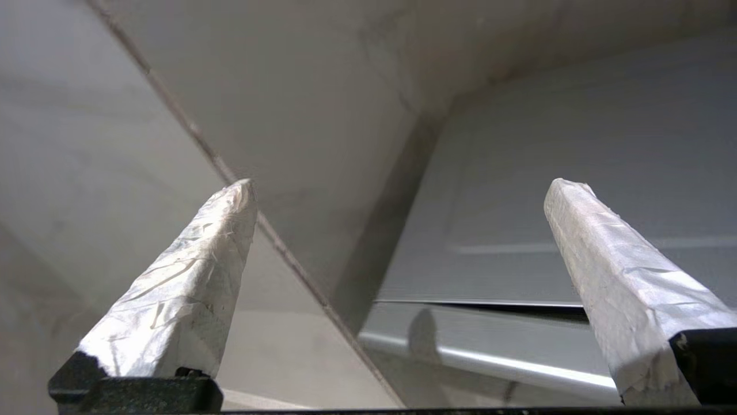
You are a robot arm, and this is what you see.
Give a pixel on the silver casing, and its distance along the optical axis in centimeters.
=> column 576, row 173, 26 cm
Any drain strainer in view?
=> no
